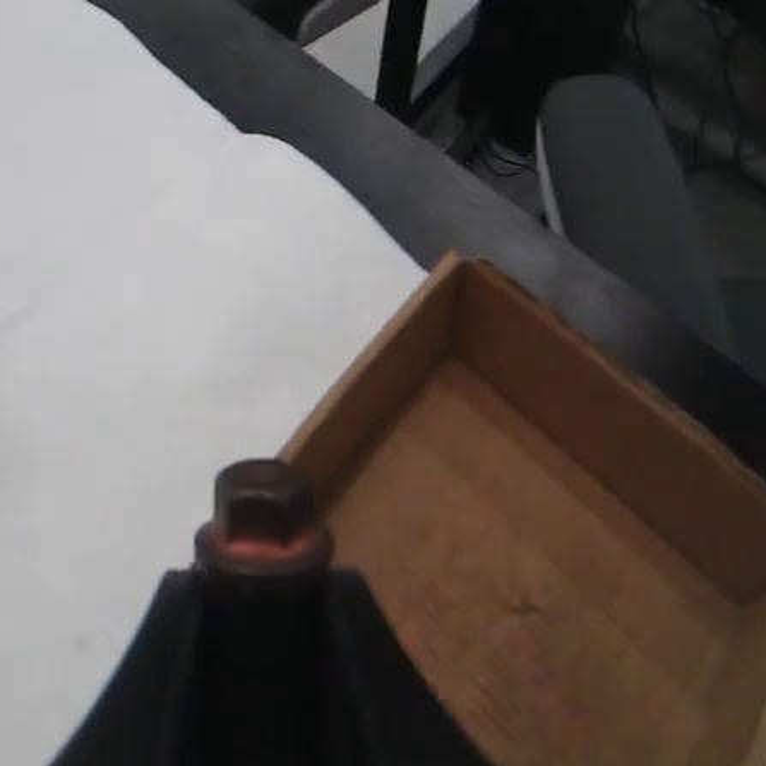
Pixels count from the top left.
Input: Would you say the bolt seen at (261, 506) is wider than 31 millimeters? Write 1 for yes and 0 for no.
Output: 0
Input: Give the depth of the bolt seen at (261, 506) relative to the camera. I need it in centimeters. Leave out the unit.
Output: 10.8
